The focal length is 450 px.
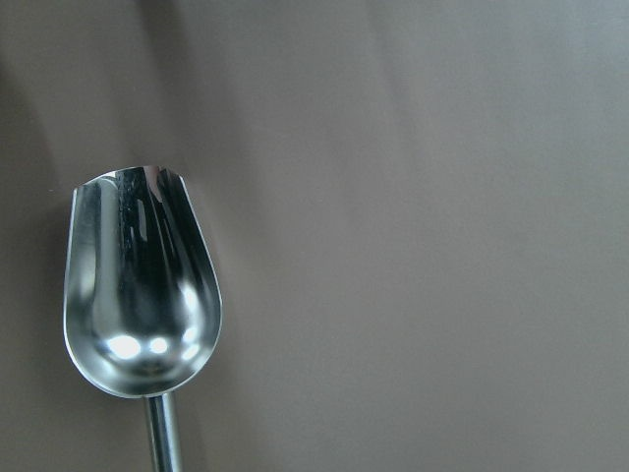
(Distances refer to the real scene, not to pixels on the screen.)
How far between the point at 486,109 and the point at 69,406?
14.60 inches

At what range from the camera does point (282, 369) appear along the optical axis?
13.22 inches

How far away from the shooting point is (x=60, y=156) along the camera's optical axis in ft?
1.029

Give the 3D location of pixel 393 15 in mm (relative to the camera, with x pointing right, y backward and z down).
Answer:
(55, -322, -156)

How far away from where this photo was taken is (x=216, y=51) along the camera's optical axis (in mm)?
316

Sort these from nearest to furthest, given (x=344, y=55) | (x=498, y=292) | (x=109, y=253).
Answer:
(x=109, y=253)
(x=344, y=55)
(x=498, y=292)

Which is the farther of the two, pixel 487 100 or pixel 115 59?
pixel 487 100

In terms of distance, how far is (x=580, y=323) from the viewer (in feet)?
1.148

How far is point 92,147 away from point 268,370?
20.1cm

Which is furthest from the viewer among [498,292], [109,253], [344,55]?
[498,292]

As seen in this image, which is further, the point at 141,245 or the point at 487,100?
the point at 487,100

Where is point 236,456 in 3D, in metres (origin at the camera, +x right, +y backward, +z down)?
(-0.059, -0.338, 0.165)

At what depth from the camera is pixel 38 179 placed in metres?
0.314

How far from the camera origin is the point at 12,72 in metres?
0.307

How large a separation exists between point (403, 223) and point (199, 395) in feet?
0.643

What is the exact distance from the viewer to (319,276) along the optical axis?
1.092ft

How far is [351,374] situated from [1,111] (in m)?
0.307

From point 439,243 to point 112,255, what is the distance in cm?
22.9

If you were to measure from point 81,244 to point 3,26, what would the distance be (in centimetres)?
15.9

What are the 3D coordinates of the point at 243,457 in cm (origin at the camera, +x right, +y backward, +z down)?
(-5.4, -33.9, 16.6)

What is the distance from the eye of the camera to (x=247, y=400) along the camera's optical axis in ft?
1.102

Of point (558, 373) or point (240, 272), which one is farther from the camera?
point (558, 373)

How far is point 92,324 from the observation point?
29.1 cm
